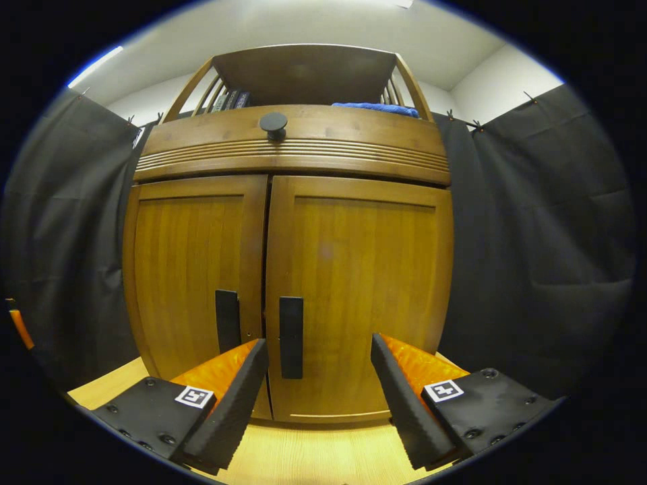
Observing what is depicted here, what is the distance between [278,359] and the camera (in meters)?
0.282

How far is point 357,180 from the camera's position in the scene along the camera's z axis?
296mm

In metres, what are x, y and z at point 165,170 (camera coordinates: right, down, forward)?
(-0.269, -0.143, 0.277)

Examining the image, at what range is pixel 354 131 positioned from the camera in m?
0.311

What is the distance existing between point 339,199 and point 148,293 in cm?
36.6

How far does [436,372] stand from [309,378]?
0.915 ft

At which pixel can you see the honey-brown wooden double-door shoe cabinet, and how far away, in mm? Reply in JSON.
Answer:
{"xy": [292, 269], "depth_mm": 289}

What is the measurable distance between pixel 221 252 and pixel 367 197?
23.0 cm

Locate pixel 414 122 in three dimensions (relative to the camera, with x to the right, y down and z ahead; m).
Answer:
(0.173, -0.256, 0.319)

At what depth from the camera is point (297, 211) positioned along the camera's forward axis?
292mm

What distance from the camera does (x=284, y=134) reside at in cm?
30.0

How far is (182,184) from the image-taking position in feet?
0.933

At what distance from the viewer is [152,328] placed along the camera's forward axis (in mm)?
272

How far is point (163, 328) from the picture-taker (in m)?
0.274

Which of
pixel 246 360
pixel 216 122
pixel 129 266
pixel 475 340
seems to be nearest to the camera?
pixel 246 360

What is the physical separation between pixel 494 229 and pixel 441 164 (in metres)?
0.902

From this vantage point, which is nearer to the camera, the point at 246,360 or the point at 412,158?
the point at 246,360

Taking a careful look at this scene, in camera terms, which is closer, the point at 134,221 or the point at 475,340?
the point at 134,221
